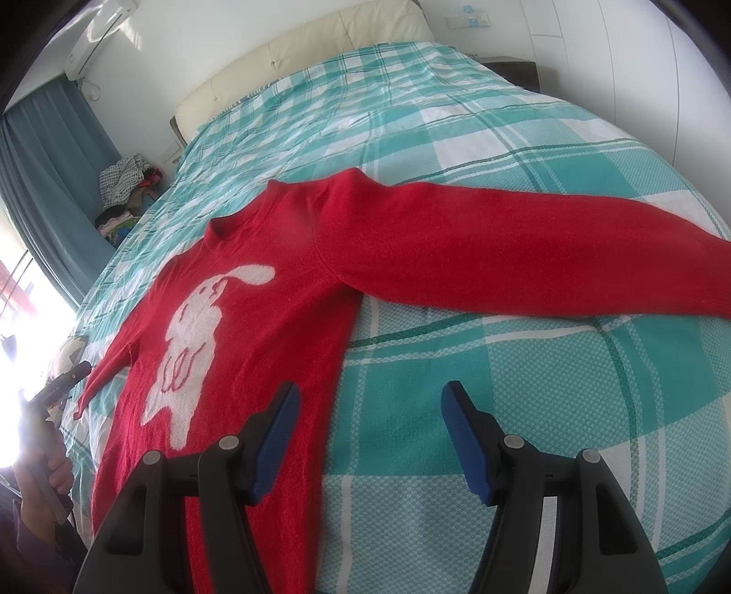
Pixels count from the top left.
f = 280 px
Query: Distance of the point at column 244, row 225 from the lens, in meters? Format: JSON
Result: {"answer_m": 0.349}
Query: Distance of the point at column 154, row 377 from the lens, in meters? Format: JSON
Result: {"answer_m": 0.247}
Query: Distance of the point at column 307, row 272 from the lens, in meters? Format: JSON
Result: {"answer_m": 0.232}
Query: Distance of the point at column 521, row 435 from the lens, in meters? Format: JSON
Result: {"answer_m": 0.111}
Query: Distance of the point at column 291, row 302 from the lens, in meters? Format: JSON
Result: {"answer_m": 0.221}
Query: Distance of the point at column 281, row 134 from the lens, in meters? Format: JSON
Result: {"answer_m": 0.801}
